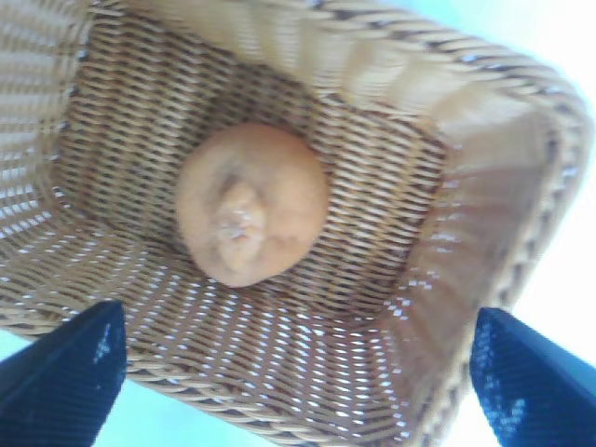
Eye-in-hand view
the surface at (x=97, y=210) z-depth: 281mm
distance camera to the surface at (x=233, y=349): 247mm
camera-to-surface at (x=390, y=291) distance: 279mm
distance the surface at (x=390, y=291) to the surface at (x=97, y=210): 178mm
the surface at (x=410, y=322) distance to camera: 255mm
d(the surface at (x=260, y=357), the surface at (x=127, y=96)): 160mm
